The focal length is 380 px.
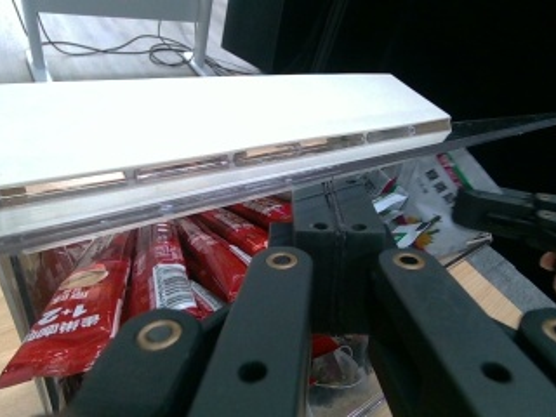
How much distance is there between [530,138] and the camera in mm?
1088

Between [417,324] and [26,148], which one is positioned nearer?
[417,324]

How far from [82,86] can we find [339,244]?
15.4 centimetres

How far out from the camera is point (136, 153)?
15.4cm

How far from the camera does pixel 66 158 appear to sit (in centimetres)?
14.2

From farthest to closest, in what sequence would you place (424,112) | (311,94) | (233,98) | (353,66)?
(353,66)
(424,112)
(311,94)
(233,98)

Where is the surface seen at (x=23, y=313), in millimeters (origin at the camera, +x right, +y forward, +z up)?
(-84, 129, -35)

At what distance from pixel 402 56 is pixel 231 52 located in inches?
43.08

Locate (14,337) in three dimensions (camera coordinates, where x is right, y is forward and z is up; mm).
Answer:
(-221, 327, -109)

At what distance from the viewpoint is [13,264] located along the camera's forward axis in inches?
4.94

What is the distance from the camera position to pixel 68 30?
2057mm

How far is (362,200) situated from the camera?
105mm

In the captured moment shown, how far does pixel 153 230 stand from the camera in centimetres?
18.0

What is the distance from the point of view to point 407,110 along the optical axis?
0.256 metres

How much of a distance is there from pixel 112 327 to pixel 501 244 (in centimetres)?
145.7

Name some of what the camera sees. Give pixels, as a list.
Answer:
- raised clear lid [193,204]

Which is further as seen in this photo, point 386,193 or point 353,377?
point 353,377

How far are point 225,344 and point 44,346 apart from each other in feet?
0.243
